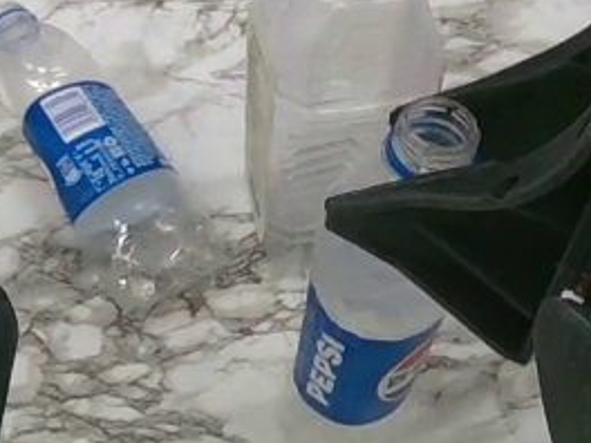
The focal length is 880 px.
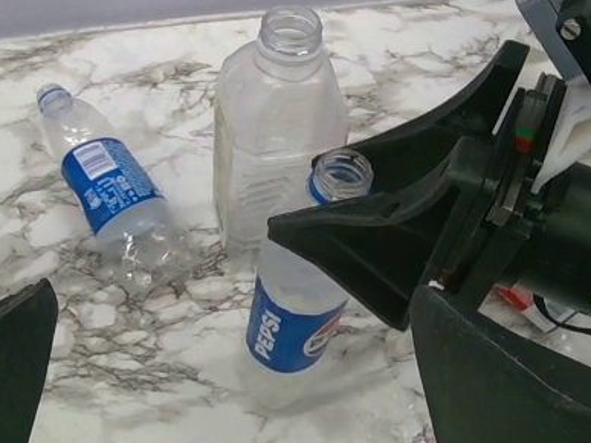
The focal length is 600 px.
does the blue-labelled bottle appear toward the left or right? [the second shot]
left
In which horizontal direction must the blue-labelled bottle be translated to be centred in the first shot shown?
right
